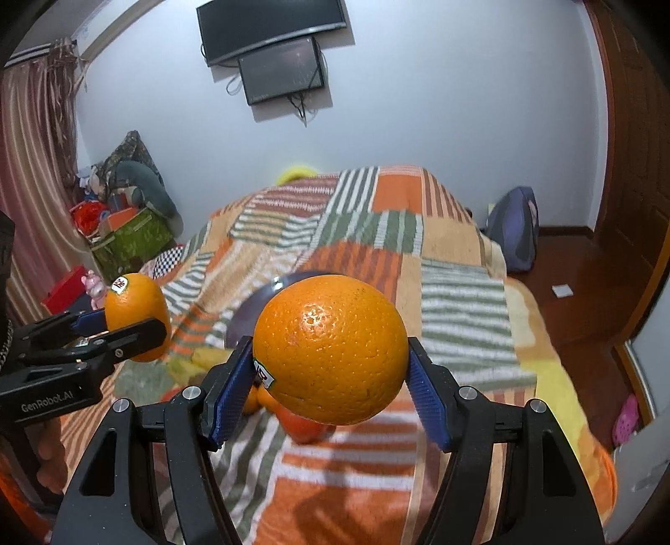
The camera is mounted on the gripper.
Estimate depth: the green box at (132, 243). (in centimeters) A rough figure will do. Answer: Around 121cm.
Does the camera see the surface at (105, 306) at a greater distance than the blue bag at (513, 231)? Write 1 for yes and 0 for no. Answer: 0
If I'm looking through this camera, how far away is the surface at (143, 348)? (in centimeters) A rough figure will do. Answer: Around 12cm.
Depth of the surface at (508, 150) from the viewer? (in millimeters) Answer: Around 1052mm.
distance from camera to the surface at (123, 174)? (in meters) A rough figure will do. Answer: Around 1.15m.
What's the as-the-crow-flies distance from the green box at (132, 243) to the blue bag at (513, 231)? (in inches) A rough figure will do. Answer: Around 83in.
